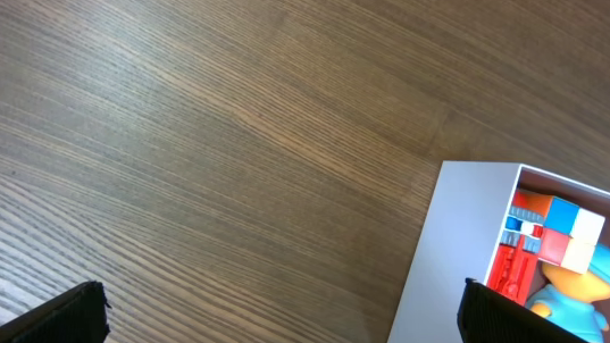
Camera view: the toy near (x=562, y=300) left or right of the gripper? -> Should be right.
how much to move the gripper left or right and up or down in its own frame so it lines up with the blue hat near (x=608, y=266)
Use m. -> Go 0.262 m to the right and 0.127 m down.
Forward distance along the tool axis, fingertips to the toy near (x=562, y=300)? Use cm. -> Looks like 16.0 cm.
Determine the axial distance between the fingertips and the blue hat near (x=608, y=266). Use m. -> Approx. 0.160 m.
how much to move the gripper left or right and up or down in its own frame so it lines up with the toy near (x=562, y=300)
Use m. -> To center the toy near (x=562, y=300) on the tool axis, the gripper moves 0.238 m to the right and 0.164 m down.
